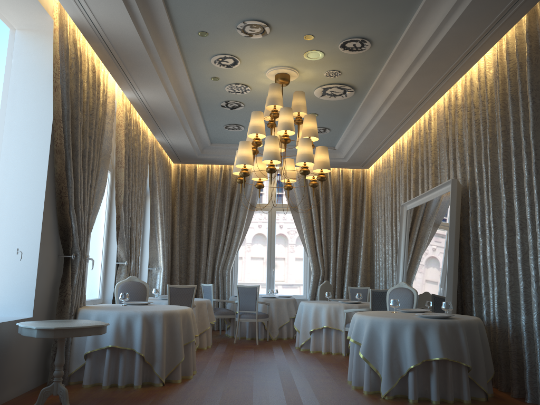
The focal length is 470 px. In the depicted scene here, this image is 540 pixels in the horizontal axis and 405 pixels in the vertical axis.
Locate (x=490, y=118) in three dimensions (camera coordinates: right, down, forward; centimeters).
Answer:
(281, -106, 595)

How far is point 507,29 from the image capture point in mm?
5283

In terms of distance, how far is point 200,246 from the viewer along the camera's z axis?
11.5 meters

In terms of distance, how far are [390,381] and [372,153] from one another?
6393 millimetres

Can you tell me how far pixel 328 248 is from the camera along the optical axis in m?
11.7

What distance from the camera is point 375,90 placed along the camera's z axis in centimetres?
755

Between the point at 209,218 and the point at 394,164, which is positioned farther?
the point at 209,218

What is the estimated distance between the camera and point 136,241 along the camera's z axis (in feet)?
27.0

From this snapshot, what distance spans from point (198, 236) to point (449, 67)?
740 centimetres

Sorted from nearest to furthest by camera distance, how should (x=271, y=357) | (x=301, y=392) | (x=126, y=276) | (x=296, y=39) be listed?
1. (x=301, y=392)
2. (x=296, y=39)
3. (x=271, y=357)
4. (x=126, y=276)

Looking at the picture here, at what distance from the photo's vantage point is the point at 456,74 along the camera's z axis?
6.43 m

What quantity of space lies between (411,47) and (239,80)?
2.67 meters

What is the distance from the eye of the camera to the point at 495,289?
5594 mm

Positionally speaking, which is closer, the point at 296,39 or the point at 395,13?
the point at 395,13

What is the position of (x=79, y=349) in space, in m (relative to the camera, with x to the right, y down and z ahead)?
(-2.17, 1.68, 5.35)

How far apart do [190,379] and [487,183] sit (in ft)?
14.6

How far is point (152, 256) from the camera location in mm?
10241

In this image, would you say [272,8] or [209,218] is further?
[209,218]

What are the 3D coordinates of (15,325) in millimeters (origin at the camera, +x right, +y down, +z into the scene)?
(-2517, 1218, 4627)

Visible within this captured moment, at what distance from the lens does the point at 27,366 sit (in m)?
4.90

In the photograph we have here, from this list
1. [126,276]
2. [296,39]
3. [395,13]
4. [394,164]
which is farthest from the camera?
[394,164]

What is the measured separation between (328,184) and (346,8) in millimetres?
6760

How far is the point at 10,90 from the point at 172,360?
3.64 metres
